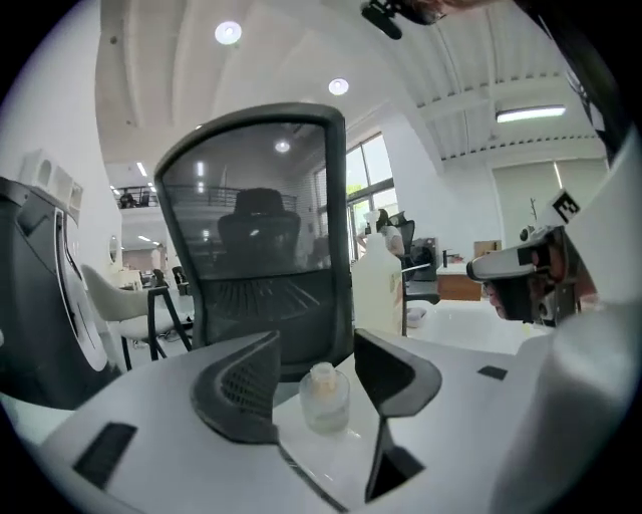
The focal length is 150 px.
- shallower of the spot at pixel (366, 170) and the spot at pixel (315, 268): spot at pixel (315, 268)
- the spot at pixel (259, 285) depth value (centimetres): 34
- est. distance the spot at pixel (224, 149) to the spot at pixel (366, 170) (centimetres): 504
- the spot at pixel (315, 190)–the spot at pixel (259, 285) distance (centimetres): 24
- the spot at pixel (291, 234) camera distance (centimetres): 30
